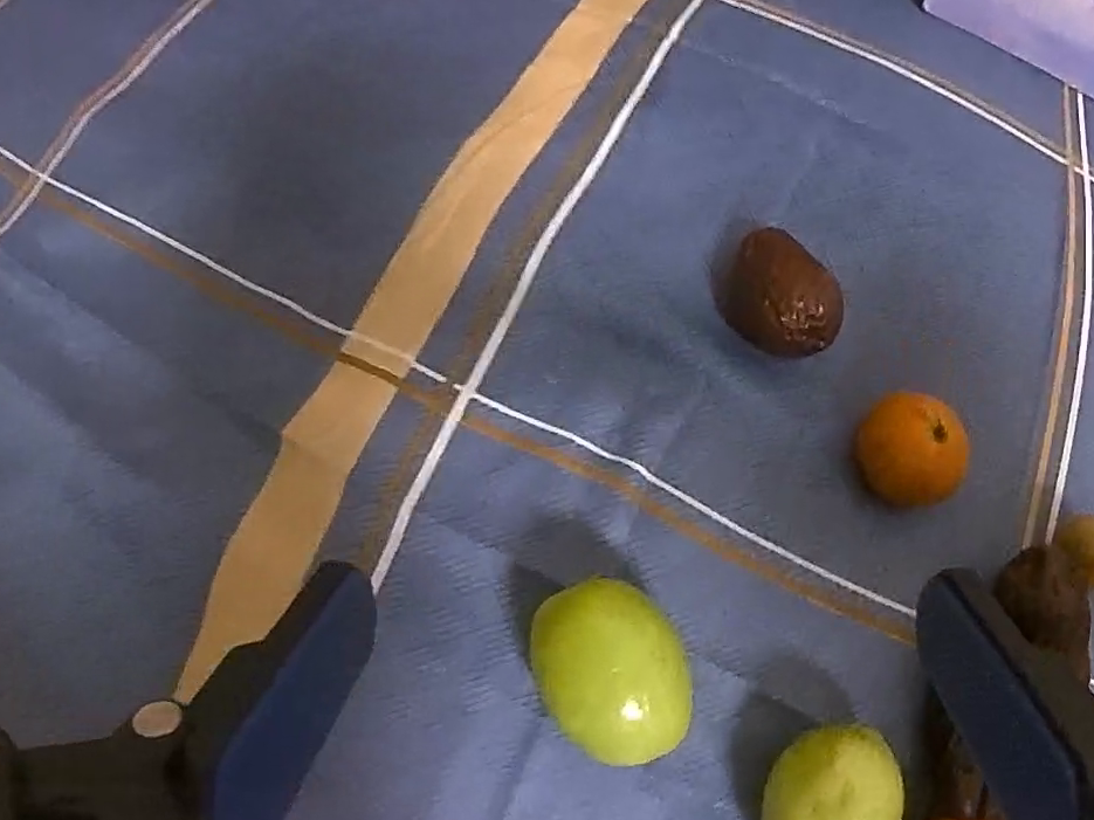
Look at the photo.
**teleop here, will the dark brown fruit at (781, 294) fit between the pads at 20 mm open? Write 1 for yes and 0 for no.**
0

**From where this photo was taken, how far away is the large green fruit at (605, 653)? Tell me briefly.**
Approximately 162 mm.

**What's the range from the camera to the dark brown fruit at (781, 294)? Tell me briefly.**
216 mm from the camera.

